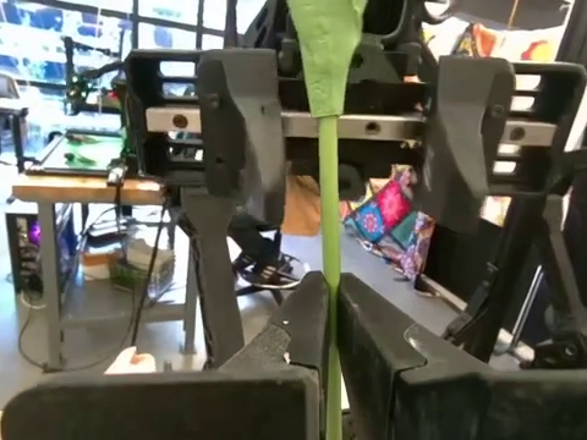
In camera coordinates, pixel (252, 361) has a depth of 6.1 cm.
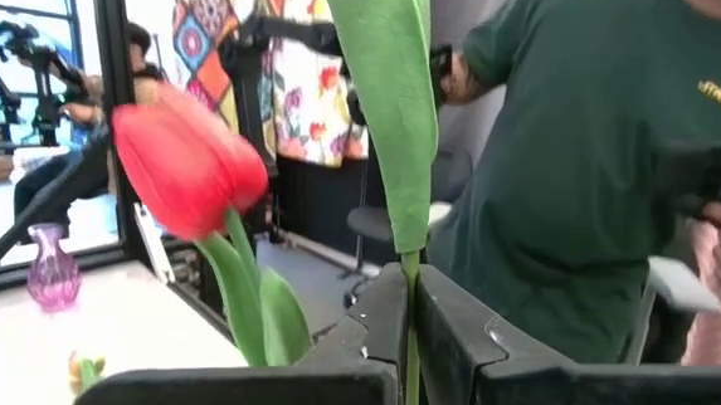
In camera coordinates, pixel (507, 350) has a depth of 6.1 cm.
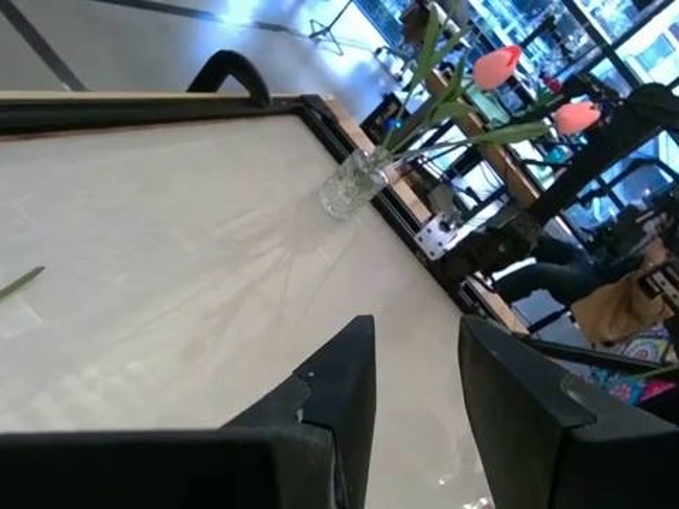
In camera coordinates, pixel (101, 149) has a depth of 43.3 cm.
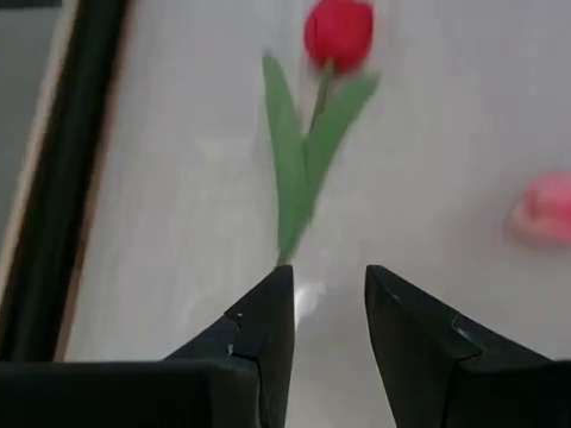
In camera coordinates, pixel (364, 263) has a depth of 18.3 cm.
